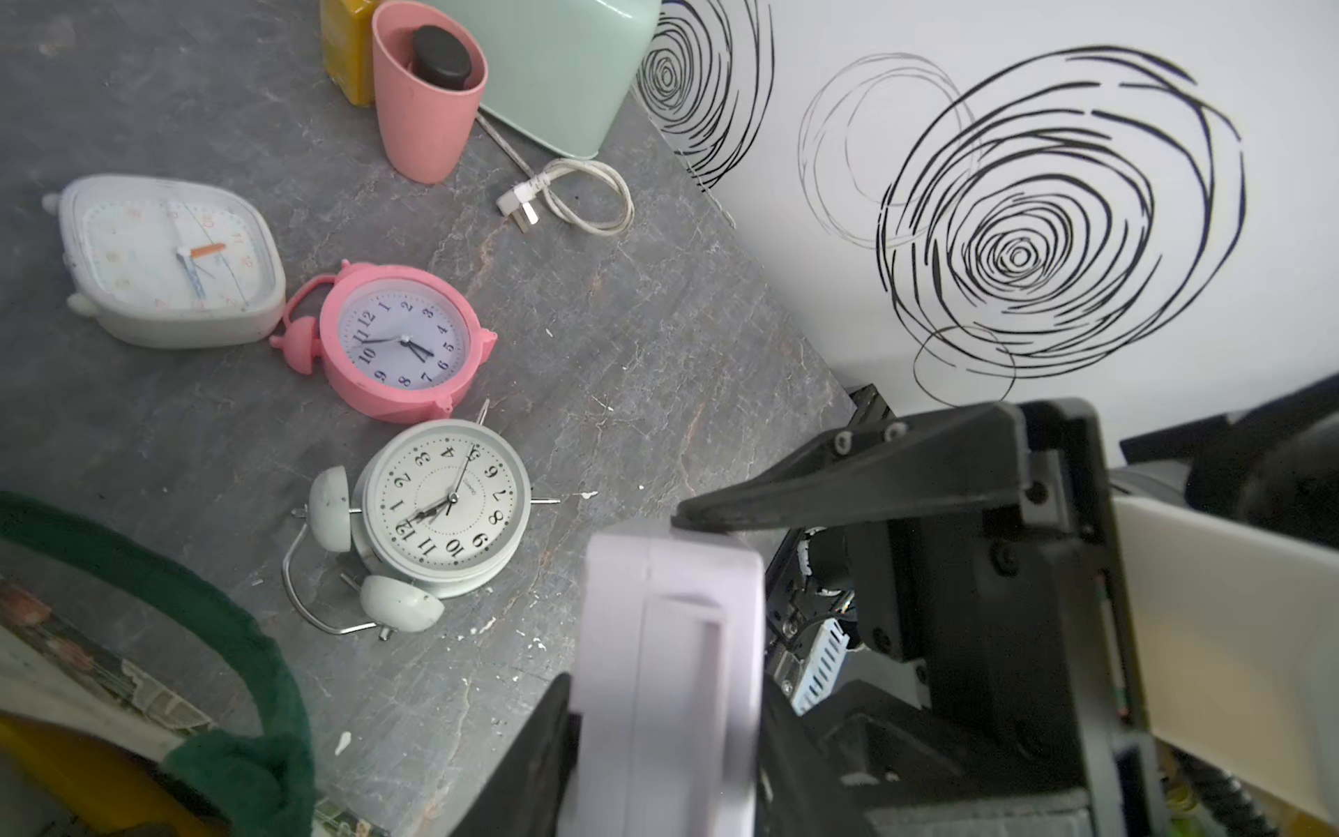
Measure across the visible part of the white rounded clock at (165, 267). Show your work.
Physical size: about 9.7 cm
Edges: (165, 178), (165, 348)
Apparent size = 348 - 178 = 170 px
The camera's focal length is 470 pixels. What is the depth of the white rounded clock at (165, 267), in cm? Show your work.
Distance = focal length * physical size / apparent size = 470 * 9.7 / 170 = 26.8 cm
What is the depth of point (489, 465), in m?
0.337
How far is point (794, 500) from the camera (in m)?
0.107
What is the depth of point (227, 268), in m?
0.295
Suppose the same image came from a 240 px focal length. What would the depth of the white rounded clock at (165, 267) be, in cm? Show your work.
Distance = focal length * physical size / apparent size = 240 * 9.7 / 170 = 13.7 cm
